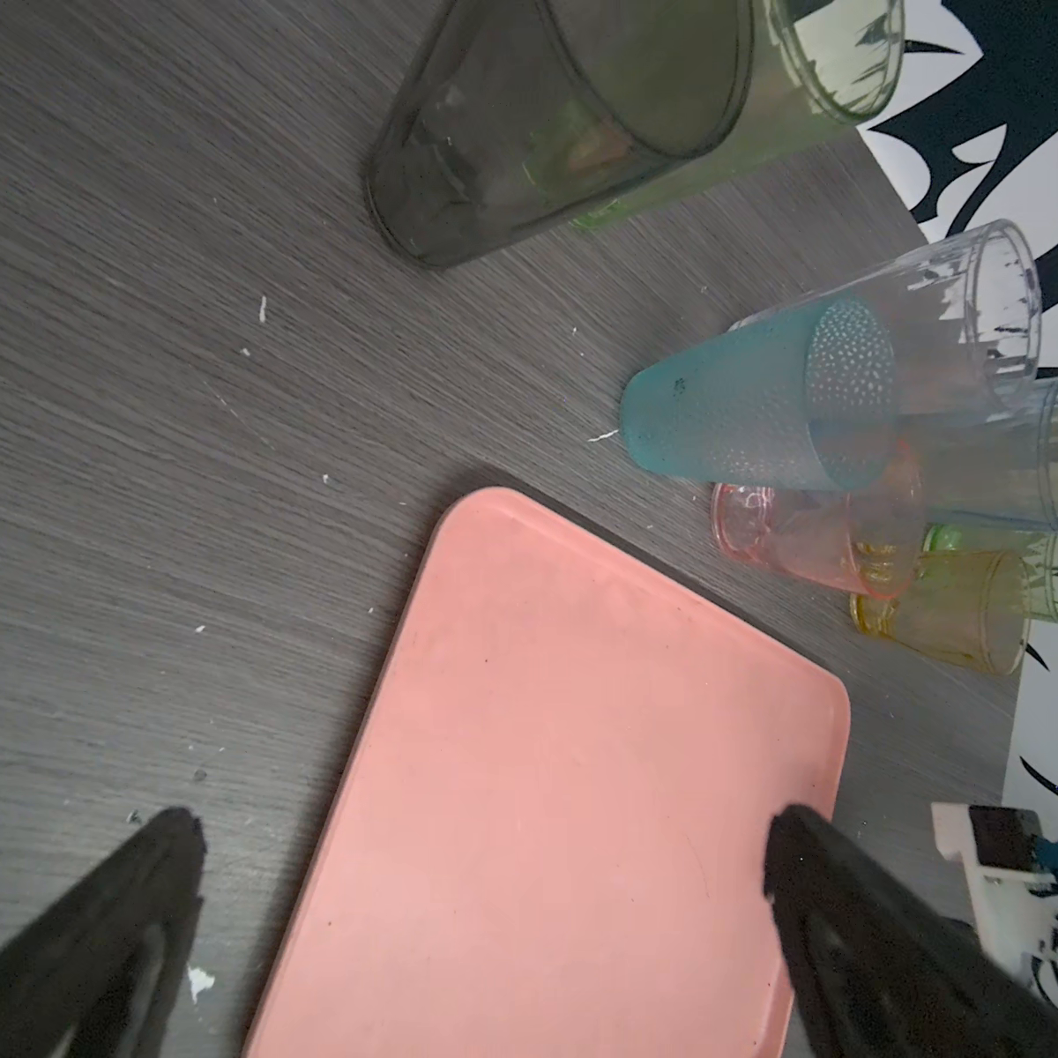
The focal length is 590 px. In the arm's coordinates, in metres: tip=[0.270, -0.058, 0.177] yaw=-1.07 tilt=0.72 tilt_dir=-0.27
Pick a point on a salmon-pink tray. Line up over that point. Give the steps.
Salmon-pink tray: at (532, 909)
Going straight down, the gripper lands at: (255, 653)
Gap right in the picture ≈ 0.139 m
Gap up in the picture ≈ -0.140 m
Picture right, in the arm's axes = (cos(yaw), sin(yaw)) = (cos(-1.07), sin(-1.07)) = (0.480, -0.877)
Picture up, in the arm's axes = (-sin(yaw), cos(yaw)) = (0.877, 0.480)
Move = gap right × picture right + gap up × picture up = 0.139 × (0.480, -0.877) + (-0.140) × (0.877, 0.480) = (-0.056, -0.189) m
Goal = tip + move = (0.270, -0.058) + (-0.056, -0.189) = (0.214, -0.247) m
Distance to move = √((-0.056)² + (-0.189)²) = 0.197 m
Lined up already (within 0.02 m)? 0.197 ≥ 0.02, so no
